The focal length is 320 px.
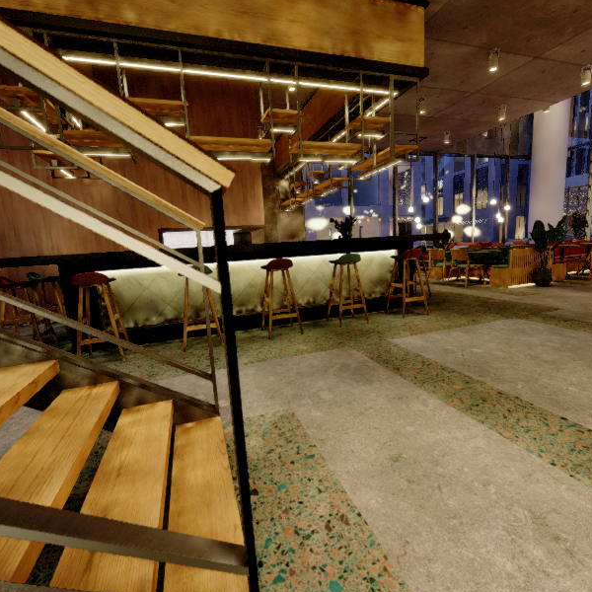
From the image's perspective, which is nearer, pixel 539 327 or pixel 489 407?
pixel 489 407

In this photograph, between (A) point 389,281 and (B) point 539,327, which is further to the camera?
(A) point 389,281

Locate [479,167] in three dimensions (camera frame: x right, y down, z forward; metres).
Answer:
(25.26, -17.75, 43.44)

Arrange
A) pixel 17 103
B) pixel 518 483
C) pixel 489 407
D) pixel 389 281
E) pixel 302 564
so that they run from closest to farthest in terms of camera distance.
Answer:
1. pixel 302 564
2. pixel 518 483
3. pixel 489 407
4. pixel 17 103
5. pixel 389 281

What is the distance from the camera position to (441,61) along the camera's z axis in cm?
631

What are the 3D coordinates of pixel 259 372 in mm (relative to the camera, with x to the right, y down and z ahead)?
(-334, 712, 2943)

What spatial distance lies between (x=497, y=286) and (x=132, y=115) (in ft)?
25.9

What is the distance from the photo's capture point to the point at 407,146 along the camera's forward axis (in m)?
4.97

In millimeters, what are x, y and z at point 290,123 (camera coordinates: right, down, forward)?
(-79, -2599, 4766)

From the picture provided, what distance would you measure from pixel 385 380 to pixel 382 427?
0.70 meters

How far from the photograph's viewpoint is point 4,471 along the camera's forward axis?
101 centimetres

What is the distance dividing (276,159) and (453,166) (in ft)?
153

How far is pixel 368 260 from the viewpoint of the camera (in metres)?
5.15

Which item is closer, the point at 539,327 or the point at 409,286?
the point at 539,327

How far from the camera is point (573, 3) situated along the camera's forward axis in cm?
491

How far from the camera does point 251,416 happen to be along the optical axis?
2.18 m

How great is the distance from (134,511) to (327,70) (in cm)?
538

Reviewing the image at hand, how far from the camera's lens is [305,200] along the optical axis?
9249 mm

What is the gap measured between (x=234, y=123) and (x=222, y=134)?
0.34 metres

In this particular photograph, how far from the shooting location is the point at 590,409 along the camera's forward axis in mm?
2001

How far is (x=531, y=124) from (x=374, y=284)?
1510 centimetres

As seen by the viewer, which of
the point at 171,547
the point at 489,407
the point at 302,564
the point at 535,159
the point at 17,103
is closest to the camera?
the point at 171,547

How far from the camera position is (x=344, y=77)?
4763mm
